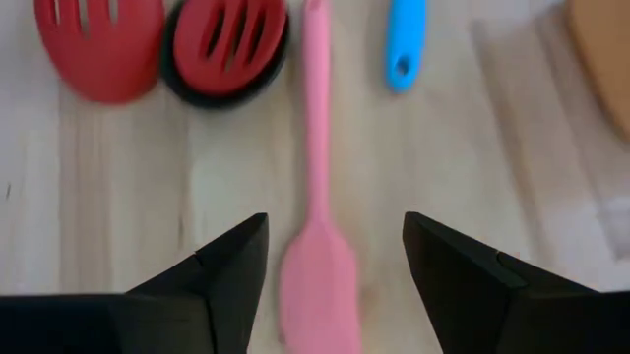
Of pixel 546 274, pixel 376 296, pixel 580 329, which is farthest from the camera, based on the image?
pixel 376 296

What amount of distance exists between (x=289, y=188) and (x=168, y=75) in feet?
0.316

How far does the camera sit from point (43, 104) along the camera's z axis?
196 millimetres

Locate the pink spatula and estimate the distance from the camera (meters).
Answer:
(317, 206), 0.168 meters

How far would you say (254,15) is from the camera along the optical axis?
185 mm

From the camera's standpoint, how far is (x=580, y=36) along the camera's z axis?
18.8cm

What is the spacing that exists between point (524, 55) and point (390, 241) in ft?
0.465

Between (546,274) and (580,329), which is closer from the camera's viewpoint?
(580,329)

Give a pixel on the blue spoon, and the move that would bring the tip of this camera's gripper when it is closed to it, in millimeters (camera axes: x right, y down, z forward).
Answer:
[403, 44], offset (41, -94, 72)

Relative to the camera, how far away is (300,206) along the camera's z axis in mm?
179

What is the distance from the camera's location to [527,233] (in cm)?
16.8

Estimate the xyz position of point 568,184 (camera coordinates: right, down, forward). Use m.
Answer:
(0.141, 0.004, 0.175)

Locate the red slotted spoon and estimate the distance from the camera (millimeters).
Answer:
(225, 39), 183 millimeters

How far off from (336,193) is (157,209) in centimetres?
10.2

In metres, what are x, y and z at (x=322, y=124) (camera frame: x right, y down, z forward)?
(0.005, -0.029, 0.178)

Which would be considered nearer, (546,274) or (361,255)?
(546,274)

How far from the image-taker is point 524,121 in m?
0.183

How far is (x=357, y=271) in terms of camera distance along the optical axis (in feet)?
0.530

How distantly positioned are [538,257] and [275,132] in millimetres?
159

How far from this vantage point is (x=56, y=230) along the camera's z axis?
17.8 cm
